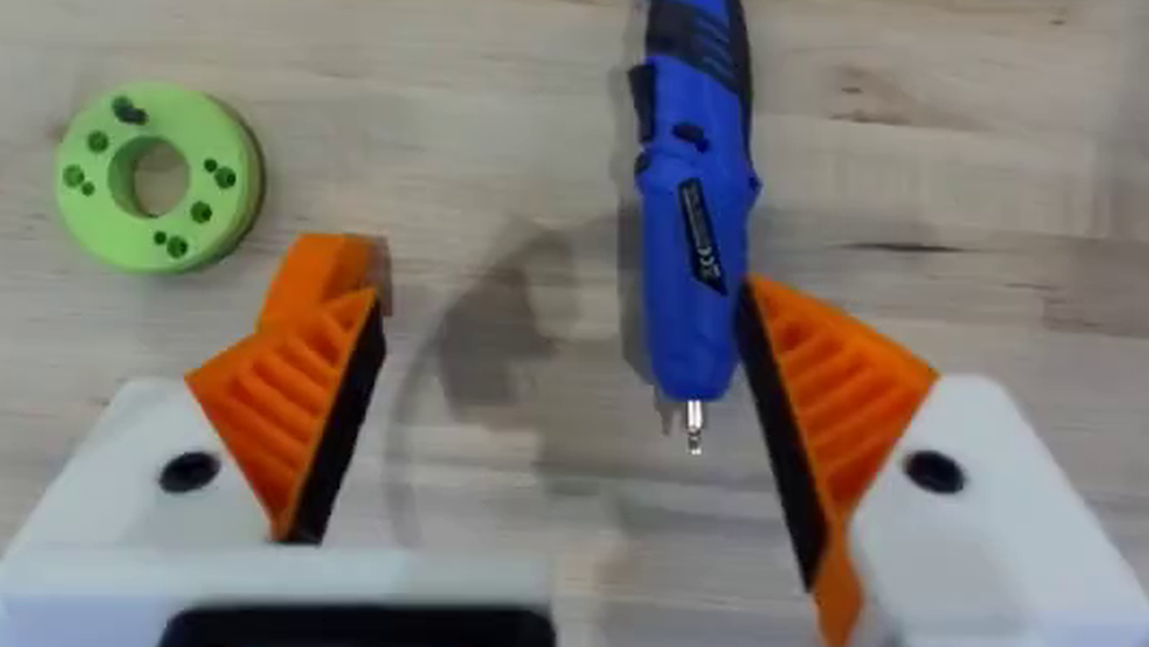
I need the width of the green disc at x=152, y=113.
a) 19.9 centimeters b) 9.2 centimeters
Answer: b
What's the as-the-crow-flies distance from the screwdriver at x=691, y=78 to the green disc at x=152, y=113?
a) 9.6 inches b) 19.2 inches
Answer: a
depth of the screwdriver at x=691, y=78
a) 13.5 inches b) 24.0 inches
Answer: a
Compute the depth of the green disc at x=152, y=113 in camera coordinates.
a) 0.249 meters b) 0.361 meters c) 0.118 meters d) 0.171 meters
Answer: b
